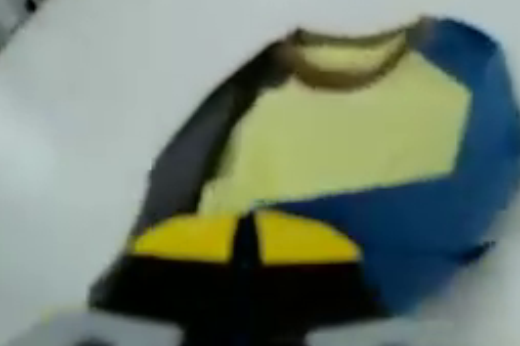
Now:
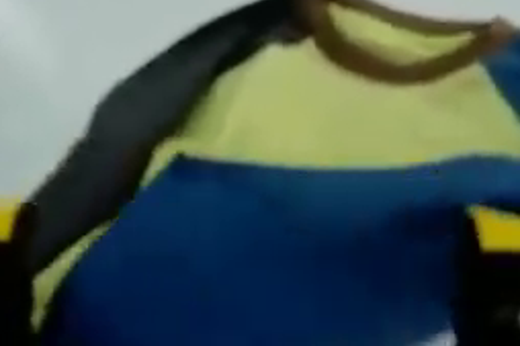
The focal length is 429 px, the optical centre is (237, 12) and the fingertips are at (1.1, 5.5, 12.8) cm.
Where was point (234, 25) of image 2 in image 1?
[232, 86]
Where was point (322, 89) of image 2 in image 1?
[314, 111]
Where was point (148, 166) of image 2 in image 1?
[201, 203]
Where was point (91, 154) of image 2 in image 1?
[156, 214]
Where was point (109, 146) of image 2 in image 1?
[168, 200]
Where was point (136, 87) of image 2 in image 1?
[172, 155]
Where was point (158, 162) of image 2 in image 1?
[207, 204]
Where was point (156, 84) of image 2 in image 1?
[189, 143]
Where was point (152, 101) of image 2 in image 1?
[191, 157]
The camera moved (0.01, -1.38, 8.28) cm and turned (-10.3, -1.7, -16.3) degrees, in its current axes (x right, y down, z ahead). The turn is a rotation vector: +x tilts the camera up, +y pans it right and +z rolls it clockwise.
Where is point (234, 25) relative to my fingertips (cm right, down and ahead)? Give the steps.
Same point in image 1: (232, 86)
Lens distortion: small
Corrected for the turn = (232, 86) rotated by (10.3, 1.7, 16.3) degrees = (235, 7)
Disparity in y = 7 - 25 = -18 px
Pixels from centre = 7 - 12 = -5 px
Depth = (focal length * move down - pixels from centre * move ahead) / disparity = (429 * (-1.38) - (-5) * 8.28) / (-18) = (-592.02 - (-41.4)) / (-18) = -550.62 / (-18) = 30.6 cm
Right of the camera = (x - centre x) * depth / focal length = (234 - 237) * 30.6 / 429 = -0.2 cm
Down from the camera = (y - centre y) * depth / focal length = (25 - 12) * 30.6 / 429 = 0.9 cm
Offset = (right, down, depth) - fingertips = (-0.2, 0.9, 30.6) - (1.1, 5.5, 12.8) = (-1.3, -4.6, 17.8) cm
Between the fingers? no
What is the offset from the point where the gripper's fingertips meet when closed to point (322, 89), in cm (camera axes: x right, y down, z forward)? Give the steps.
Same point in image 1: (314, 111)
Lens distortion: small
Corrected for the turn = (314, 111) rotated by (10.3, 1.7, 16.3) degrees = (305, 52)
Disparity in y = 52 - 89 = -37 px
Pixels from centre = 52 - 12 = 40 px
Depth = (focal length * move down - pixels from centre * move ahead) / disparity = (429 * (-1.38) - 40 * 8.28) / (-37) = (-592.02 - 331.2) / (-37) = -923.22 / (-37) = 25.0 cm
Right of the camera ~ 5.1 cm
Down from the camera ~ 4.6 cm
Offset = (right, down, depth) - fingertips = (5.1, 4.6, 25.0) - (1.1, 5.5, 12.8) = (4.0, -0.9, 12.2) cm
Between the fingers? no
